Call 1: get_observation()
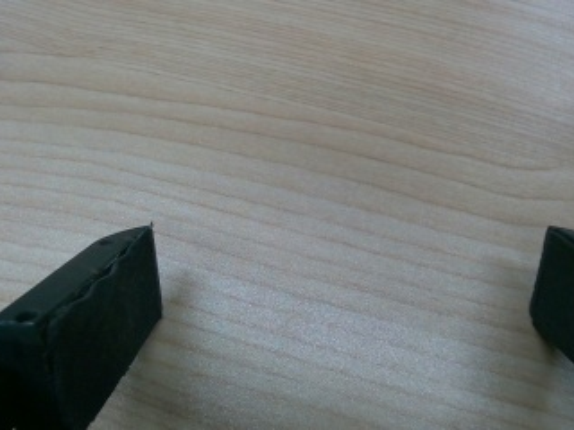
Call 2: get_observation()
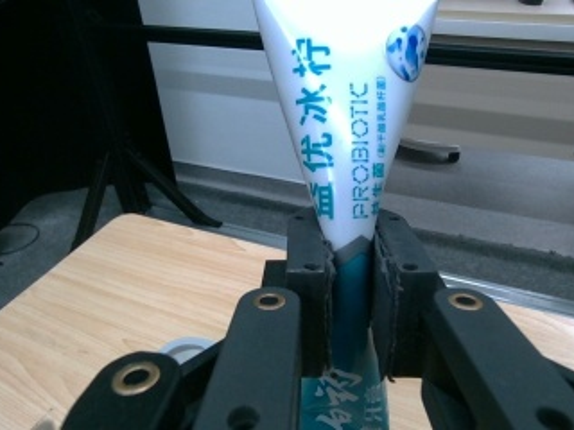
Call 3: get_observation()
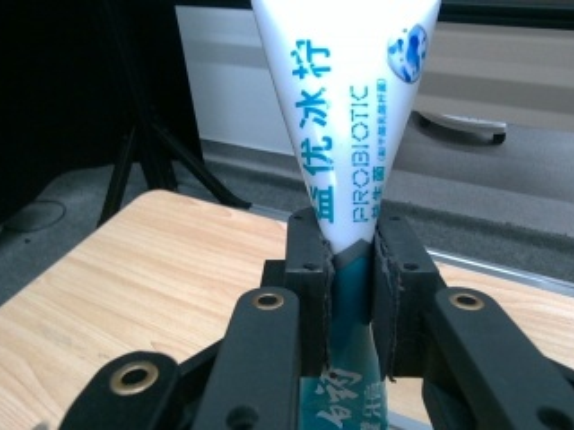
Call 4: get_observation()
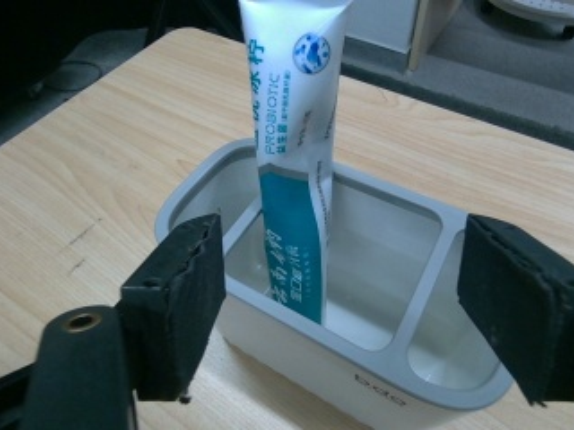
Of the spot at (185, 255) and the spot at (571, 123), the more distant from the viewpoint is the spot at (571, 123).
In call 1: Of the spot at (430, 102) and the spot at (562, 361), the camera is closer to the spot at (562, 361).
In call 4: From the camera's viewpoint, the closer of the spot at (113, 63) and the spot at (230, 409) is the spot at (230, 409).
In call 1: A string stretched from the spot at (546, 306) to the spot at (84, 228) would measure 0.117 metres.
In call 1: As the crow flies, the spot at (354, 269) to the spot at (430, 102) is 0.063 metres.
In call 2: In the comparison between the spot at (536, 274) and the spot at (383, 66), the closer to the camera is the spot at (383, 66).
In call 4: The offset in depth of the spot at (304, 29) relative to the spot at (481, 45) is -1.325 metres.
